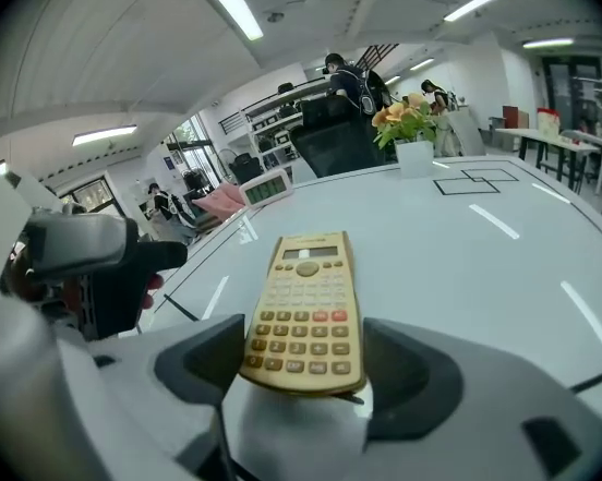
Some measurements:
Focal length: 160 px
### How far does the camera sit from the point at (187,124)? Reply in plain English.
About 13.4 feet.

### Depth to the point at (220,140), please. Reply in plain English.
Roughly 14.7 feet.

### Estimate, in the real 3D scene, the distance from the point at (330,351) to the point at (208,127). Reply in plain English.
It's about 20.8 feet.

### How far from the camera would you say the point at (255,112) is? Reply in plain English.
About 8.8 feet from the camera.

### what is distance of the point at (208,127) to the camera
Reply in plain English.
I'd estimate 14.1 feet.

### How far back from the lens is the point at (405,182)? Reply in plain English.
Roughly 0.9 feet from the viewpoint.

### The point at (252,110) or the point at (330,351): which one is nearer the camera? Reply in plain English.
Going with the point at (330,351).

